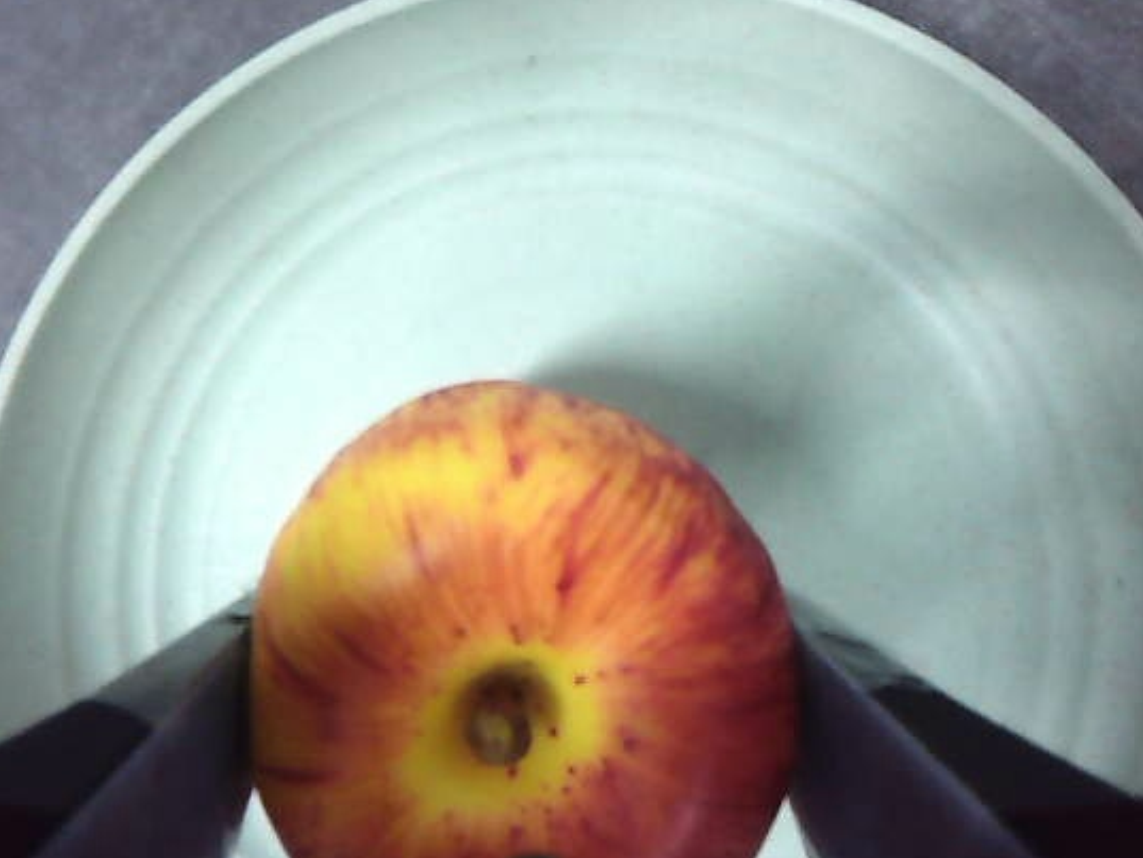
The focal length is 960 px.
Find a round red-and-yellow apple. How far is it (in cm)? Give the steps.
Position in the image: (526, 631)
Opposite edges: (254, 661), (794, 661)
Size in the image = 794 − 254 = 540 px
Real size ≈ 5.9 cm
Depth = focal length × real size ÷ size in the image = 960 × 5.9 ÷ 540 = 10.5 cm
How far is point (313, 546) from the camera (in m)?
0.10
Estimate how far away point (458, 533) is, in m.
0.10
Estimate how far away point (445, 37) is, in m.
0.14
